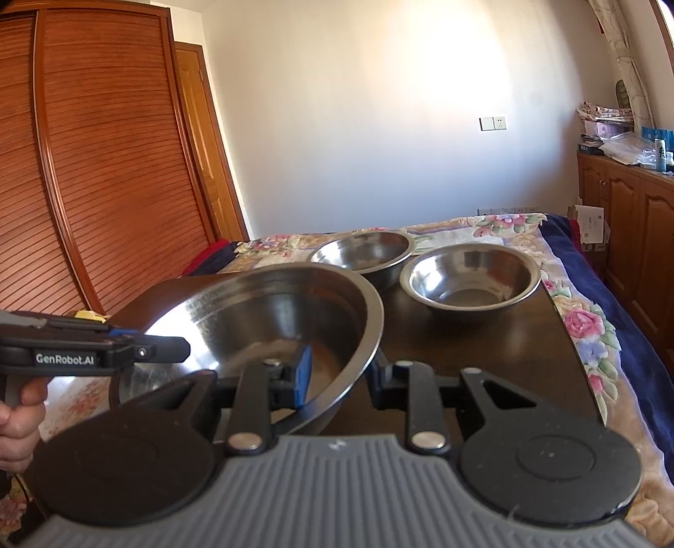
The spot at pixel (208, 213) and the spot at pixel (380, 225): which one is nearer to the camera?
the spot at pixel (208, 213)
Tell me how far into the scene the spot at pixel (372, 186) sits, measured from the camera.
about 2.05 metres
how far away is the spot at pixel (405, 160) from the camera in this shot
about 1.91 metres
